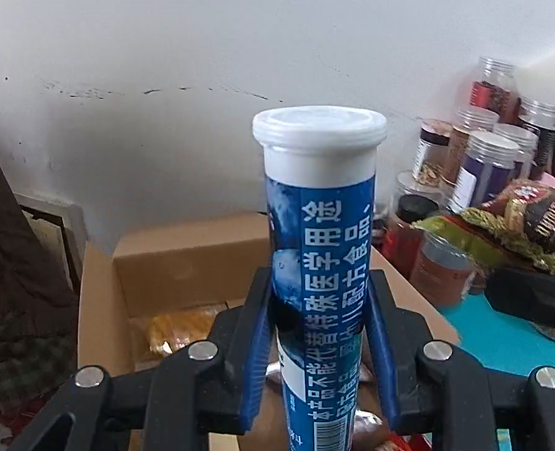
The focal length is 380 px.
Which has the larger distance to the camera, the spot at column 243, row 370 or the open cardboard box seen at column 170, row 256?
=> open cardboard box seen at column 170, row 256
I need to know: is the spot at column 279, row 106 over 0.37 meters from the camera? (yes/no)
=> yes
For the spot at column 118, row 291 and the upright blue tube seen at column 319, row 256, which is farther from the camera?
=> spot at column 118, row 291
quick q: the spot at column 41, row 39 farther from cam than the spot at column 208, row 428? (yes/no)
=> yes
